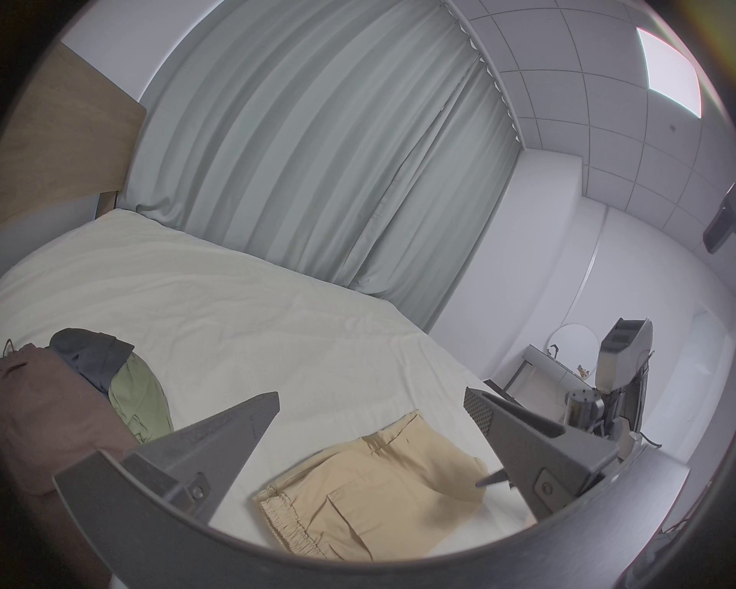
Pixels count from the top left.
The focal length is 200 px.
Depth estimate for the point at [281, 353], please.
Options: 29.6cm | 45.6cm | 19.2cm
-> 45.6cm
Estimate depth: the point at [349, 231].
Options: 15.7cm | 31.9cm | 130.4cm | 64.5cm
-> 130.4cm
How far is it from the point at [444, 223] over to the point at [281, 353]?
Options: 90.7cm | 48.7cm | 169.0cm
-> 169.0cm
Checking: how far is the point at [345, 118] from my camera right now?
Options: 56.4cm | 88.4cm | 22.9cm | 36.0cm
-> 88.4cm
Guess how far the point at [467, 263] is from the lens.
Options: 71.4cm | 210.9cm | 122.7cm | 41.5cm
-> 210.9cm
